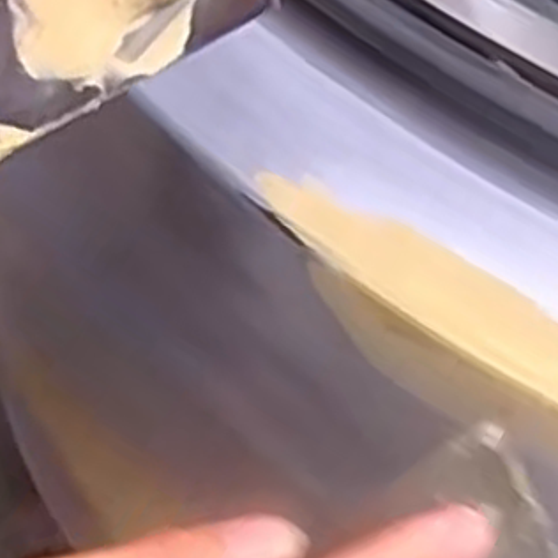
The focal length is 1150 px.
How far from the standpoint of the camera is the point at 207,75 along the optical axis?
0.34m

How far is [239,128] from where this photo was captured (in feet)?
1.07

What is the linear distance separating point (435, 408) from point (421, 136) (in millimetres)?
71

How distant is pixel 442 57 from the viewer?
0.963ft

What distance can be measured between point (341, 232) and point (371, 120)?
34 mm

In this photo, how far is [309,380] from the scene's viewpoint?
319 mm

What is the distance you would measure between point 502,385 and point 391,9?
0.334 ft

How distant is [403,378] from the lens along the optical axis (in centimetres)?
28.8

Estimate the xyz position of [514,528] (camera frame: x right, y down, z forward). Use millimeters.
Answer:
(53, 56, 254)

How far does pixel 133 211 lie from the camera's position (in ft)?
1.19

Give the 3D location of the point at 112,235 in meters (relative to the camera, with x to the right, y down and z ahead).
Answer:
(-0.054, -0.014, 0.378)

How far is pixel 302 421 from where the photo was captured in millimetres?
328

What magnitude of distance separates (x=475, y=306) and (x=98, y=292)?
163 millimetres

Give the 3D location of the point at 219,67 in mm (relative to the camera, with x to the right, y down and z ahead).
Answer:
(-17, -61, 337)

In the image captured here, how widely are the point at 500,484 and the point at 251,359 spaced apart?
0.341 ft

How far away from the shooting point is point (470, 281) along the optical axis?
0.28 metres

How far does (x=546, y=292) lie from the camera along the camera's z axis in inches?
10.56
